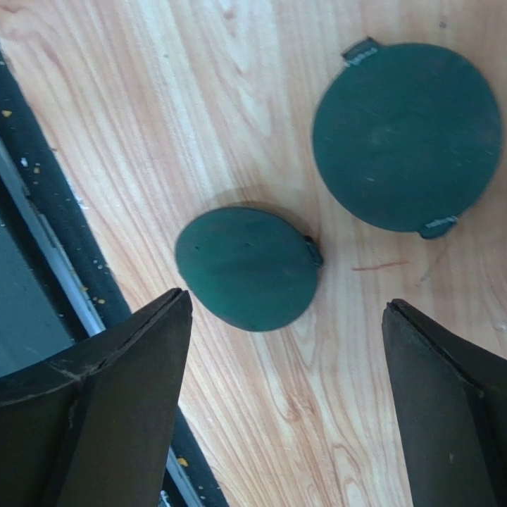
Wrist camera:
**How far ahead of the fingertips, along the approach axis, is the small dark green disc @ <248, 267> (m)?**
0.015

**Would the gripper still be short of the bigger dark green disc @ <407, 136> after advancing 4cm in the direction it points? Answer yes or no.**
no

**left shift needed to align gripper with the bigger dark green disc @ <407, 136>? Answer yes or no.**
no

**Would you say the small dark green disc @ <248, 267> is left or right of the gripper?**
left

